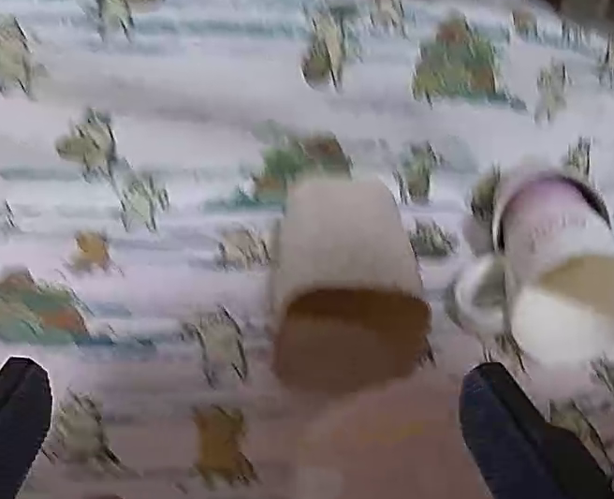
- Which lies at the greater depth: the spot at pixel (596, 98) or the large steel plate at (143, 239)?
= not in the image
- Say whether the brown paper cup at (346, 276) sits closer to the lens than the spot at pixel (423, 118) does.
= yes
- At what distance from the camera does the spot at pixel (158, 164) appear in cm? Leave out the unit.
= 37.5
